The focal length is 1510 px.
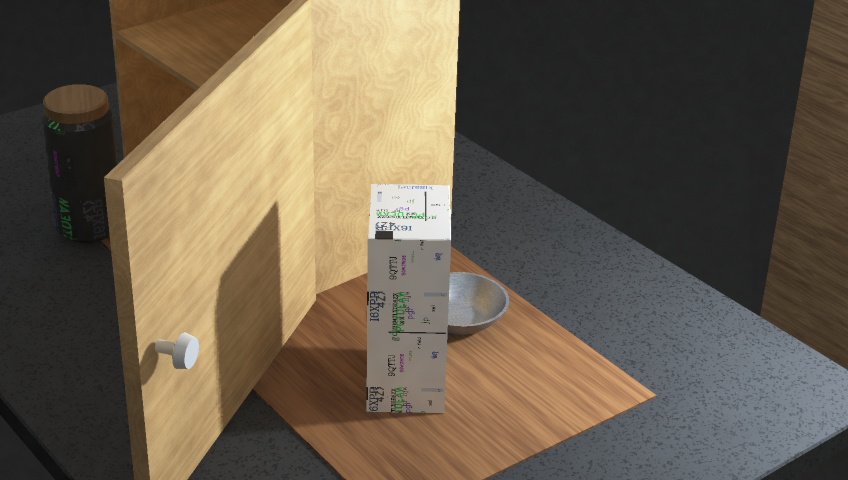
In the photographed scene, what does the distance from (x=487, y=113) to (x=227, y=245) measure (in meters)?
2.528

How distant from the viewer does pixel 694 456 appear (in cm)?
128.2

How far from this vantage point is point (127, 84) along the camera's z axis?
1.640m

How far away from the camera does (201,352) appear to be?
1.215 m

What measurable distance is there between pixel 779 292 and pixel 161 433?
183.5cm

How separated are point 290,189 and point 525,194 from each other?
0.389 metres

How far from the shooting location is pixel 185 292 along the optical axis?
116.2cm

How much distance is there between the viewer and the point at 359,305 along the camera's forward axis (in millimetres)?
1458

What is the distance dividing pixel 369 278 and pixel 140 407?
224 millimetres

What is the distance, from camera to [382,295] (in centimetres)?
125.3

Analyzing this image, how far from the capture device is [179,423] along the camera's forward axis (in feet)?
3.934

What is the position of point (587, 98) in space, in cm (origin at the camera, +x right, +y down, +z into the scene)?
(41.1, -35.6, 379.6)

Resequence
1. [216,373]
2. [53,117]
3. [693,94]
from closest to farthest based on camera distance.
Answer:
[216,373] < [53,117] < [693,94]

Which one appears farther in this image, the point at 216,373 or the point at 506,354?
the point at 506,354

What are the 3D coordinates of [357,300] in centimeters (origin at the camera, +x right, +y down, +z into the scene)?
(-6.5, 5.9, 146.5)

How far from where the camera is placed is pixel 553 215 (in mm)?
1615

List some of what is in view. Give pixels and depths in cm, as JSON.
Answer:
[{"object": "jar", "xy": [79, 159], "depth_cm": 148.5}]

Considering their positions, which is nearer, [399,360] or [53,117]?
[399,360]
